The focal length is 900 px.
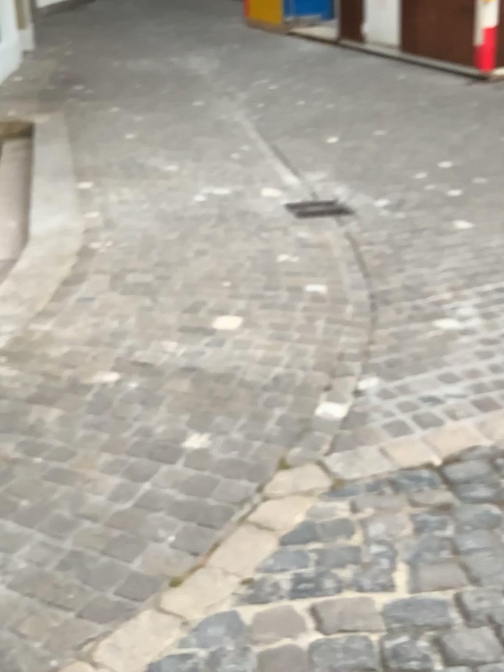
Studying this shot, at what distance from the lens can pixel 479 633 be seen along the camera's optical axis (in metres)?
2.14

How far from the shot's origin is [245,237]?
4.96 meters

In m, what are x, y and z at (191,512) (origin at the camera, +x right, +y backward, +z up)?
(-0.17, -2.65, -0.51)

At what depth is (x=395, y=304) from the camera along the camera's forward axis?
410 centimetres

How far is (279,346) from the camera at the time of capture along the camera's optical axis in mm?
3728

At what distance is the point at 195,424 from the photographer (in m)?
3.13

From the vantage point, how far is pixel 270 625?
7.23 feet

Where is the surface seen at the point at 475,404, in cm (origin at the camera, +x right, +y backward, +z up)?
(81, -322, -25)

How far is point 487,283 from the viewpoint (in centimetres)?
428

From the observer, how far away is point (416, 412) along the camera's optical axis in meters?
3.19

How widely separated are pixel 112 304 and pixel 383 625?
2328 mm

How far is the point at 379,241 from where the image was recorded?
4.88 meters

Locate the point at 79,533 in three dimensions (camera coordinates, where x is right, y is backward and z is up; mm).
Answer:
(-478, -2548, -547)

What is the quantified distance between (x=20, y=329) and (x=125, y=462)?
1251 mm

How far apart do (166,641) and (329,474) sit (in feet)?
2.84
